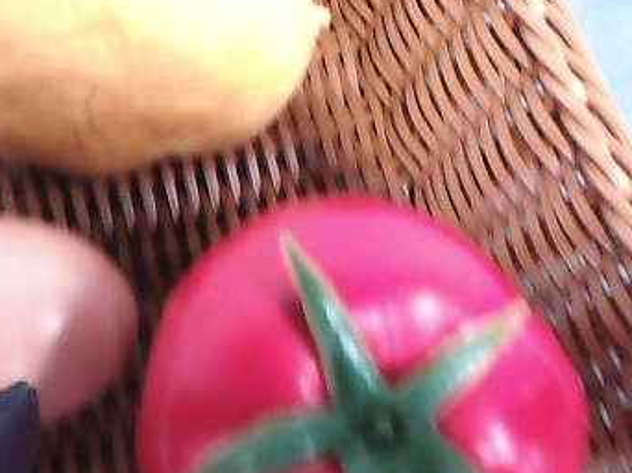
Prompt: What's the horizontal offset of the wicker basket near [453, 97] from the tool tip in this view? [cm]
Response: right: 2.4 centimetres

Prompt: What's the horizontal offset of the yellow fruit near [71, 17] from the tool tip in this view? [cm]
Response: left: 5.5 centimetres

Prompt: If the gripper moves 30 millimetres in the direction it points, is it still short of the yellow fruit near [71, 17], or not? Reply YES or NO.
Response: YES

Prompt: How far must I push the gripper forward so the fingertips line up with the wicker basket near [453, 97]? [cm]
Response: 9.0 centimetres

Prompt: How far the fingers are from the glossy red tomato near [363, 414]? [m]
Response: 0.007 metres

